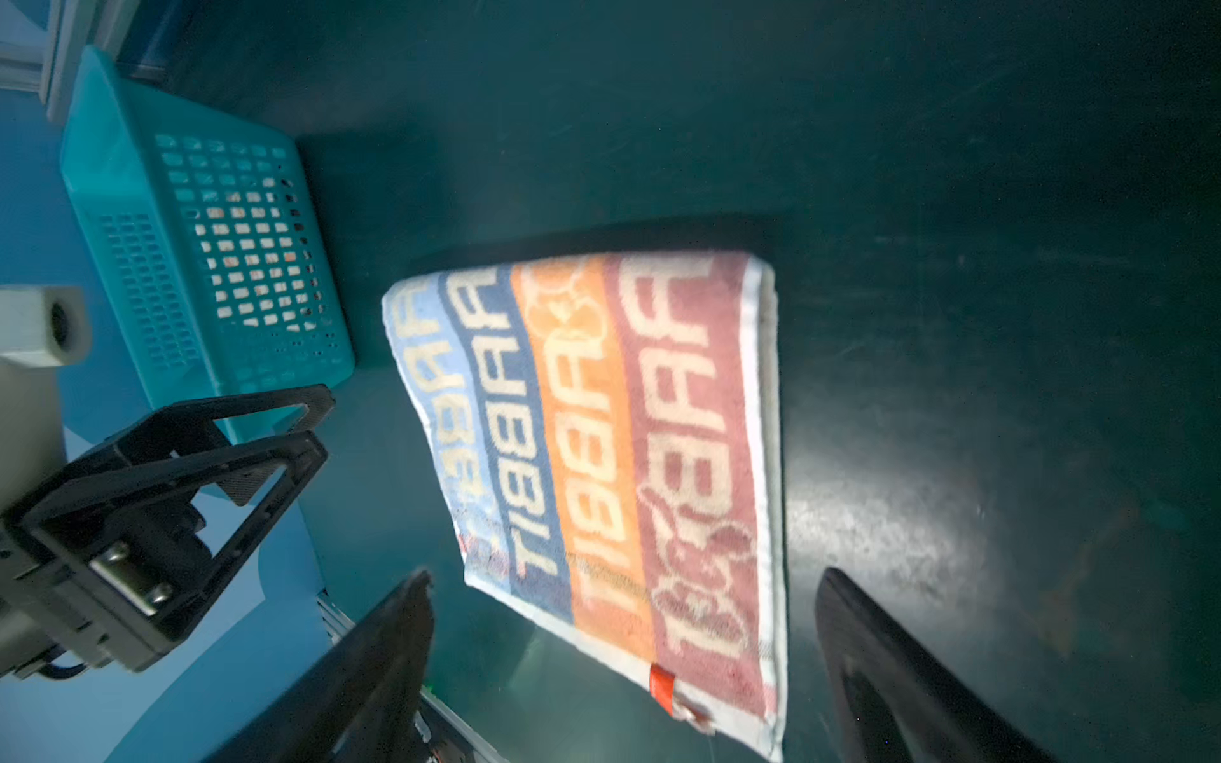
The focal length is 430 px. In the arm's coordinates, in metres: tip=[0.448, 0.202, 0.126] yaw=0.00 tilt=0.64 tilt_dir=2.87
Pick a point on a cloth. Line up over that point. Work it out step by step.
Cloth: pixel (587, 372)
Going straight down, the gripper lands at: (755, 425)
Error right in the picture ≈ -0.086 m
Error up in the picture ≈ 0.004 m
Picture right, in the arm's axes = (cos(yaw), sin(yaw)) = (cos(0.00), sin(0.00)) = (1.000, 0.000)
Picture up, in the arm's axes = (-sin(yaw), cos(yaw)) = (0.000, 1.000)
Move = error right * picture right + error up * picture up = -0.086 * (1.000, 0.000) + 0.004 * (0.000, 1.000) = (-0.086, 0.004) m
Target = tip + move = (0.448, 0.202) + (-0.086, 0.004) = (0.362, 0.206) m
Length of the move = sqrt((-0.086)^2 + 0.004^2) = 0.086 m
Lined up to begin with (within 0.02 m)? 0.086 >= 0.02, so no
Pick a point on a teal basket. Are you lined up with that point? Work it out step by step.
Teal basket: pixel (184, 181)
Going straight down, the gripper lands at: (755, 425)
Error right in the picture ≈ -0.352 m
Error up in the picture ≈ 0.094 m
Picture right, in the arm's axes = (cos(yaw), sin(yaw)) = (cos(0.00), sin(0.00)) = (1.000, 0.000)
Picture up, in the arm's axes = (-sin(yaw), cos(yaw)) = (0.000, 1.000)
Move = error right * picture right + error up * picture up = -0.352 * (1.000, 0.000) + 0.094 * (0.000, 1.000) = (-0.352, 0.094) m
Target = tip + move = (0.448, 0.202) + (-0.352, 0.094) = (0.096, 0.296) m
Length of the move = sqrt((-0.352)^2 + 0.094^2) = 0.364 m
Lined up (within 0.02 m)? 0.364 >= 0.02, so no
